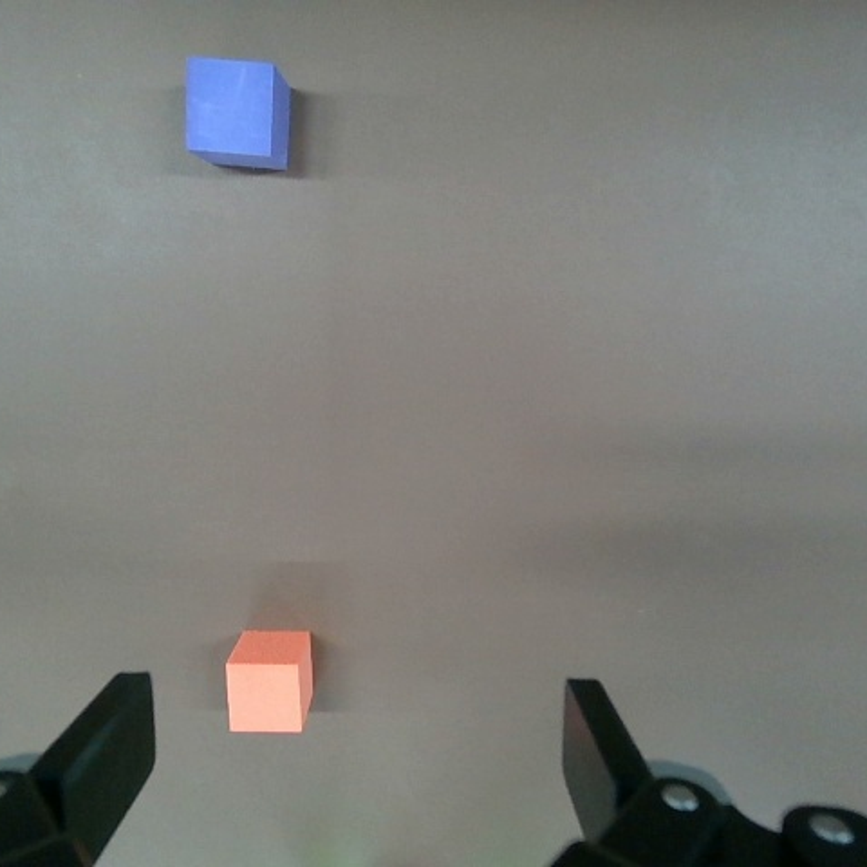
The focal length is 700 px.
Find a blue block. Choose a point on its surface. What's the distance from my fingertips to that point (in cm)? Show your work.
Where the fingertips would meet: at (364, 690), depth ≈ 16.4 cm
Blue block: at (235, 98), depth ≈ 47.6 cm
Ahead = object depth - fingertip depth = 47.6 - 16.4 = 31.2 cm
Right of the fingertips ≈ -10.9 cm
Down from the fingertips ≈ -29.2 cm
Distance = √(ahead² + right² + down²) = √(31.2² + (-10.9)² + (-29.2)²) = 44.1 cm
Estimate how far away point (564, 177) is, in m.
0.539
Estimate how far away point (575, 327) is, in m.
0.564
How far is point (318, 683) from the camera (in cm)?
63.6
